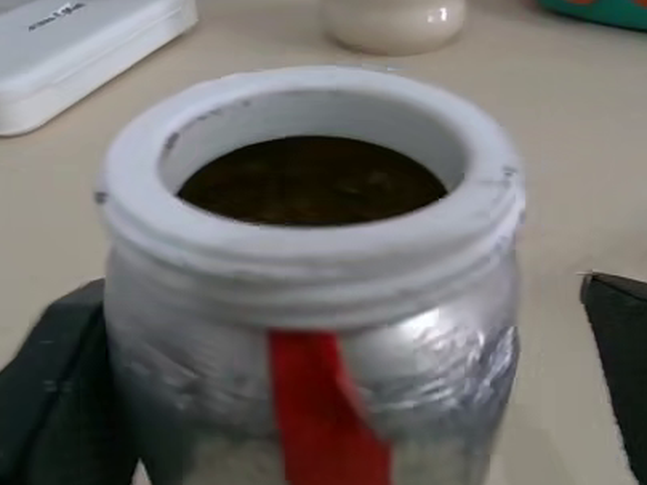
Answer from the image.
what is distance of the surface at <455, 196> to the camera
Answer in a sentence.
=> The z-distance from the camera to the surface at <455, 196> is 6.1cm.
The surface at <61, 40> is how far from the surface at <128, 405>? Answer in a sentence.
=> The direct distance between the surface at <128, 405> and the surface at <61, 40> works out to 33.9cm.
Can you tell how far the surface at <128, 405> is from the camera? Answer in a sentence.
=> The z-distance from the camera to the surface at <128, 405> is 7.1cm.
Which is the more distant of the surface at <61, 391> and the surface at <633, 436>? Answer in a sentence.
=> From the camera's viewpoint, the farther of the surface at <61, 391> and the surface at <633, 436> is the surface at <633, 436>.
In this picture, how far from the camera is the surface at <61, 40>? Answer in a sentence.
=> The surface at <61, 40> has a depth from the camera of 35.7cm.
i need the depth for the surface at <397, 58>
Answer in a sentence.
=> The distance between the lens and the surface at <397, 58> is 41.7cm.
